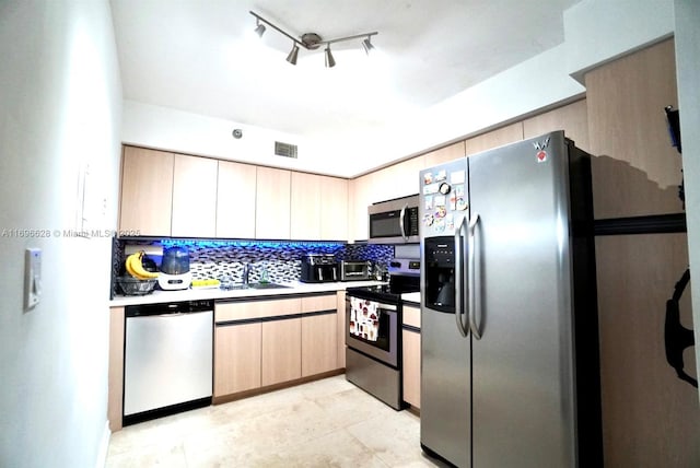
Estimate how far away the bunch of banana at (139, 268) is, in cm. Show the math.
Endpoints: (127, 273), (159, 273)
Real size ≈ 26.5 cm
Size in pixels = 159 - 127 = 32 px
Focal length ≈ 310 px
Distance from the camera = focal length · real size / size in pixels = 310 · 26.5 / 32 = 256.7 cm
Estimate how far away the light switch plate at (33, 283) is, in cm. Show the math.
Endpoints: (33, 248), (31, 310)
Real size ≈ 13.7 cm
Size in pixels = √((33 - 31)² + (310 - 248)²) = 62 px
Distance from the camera = focal length · real size / size in pixels = 310 · 13.7 / 62 = 68.5 cm
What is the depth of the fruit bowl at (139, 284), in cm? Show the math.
Endpoints: (117, 284), (156, 284)
Real size ≈ 31.7 cm
Size in pixels = 156 - 117 = 39 px
Distance from the camera = focal length · real size / size in pixels = 310 · 31.7 / 39 = 252.0 cm
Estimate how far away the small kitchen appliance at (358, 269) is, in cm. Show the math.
Endpoints: (340, 270), (371, 271)
Real size ≈ 37.7 cm
Size in pixels = √((371 - 340)² + (271 - 270)²) = 31 px
Distance from the camera = focal length · real size / size in pixels = 310 · 37.7 / 31 = 377.0 cm
